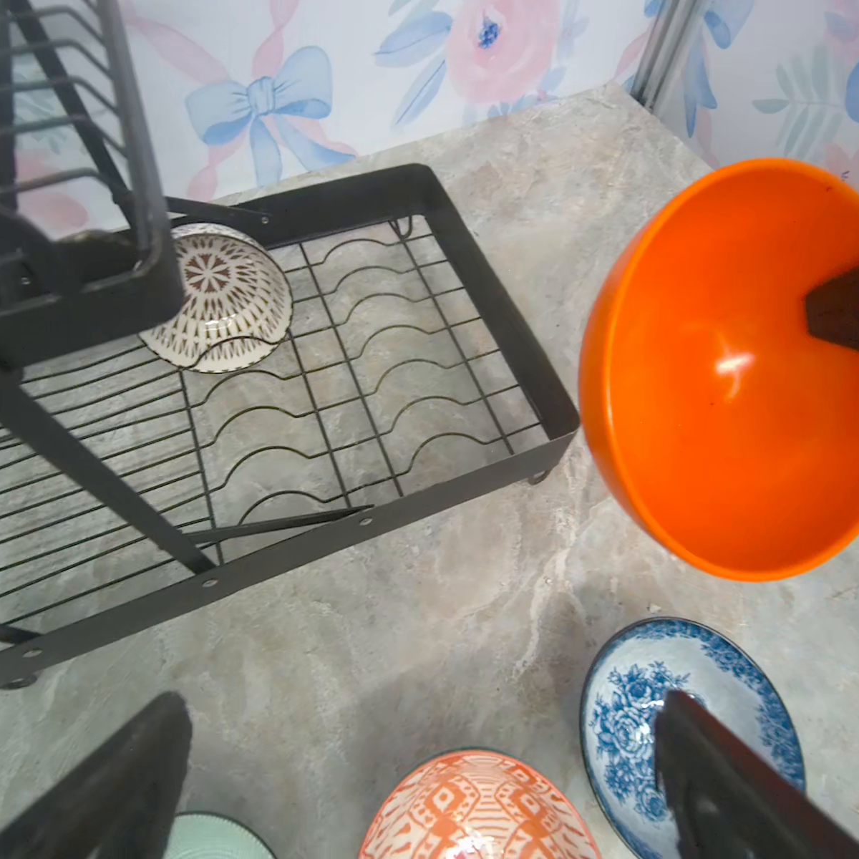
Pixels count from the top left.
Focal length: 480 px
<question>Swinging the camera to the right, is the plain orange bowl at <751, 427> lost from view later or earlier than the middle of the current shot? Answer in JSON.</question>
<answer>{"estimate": "later"}</answer>
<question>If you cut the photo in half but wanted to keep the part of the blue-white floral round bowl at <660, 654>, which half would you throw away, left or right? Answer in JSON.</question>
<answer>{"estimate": "left"}</answer>
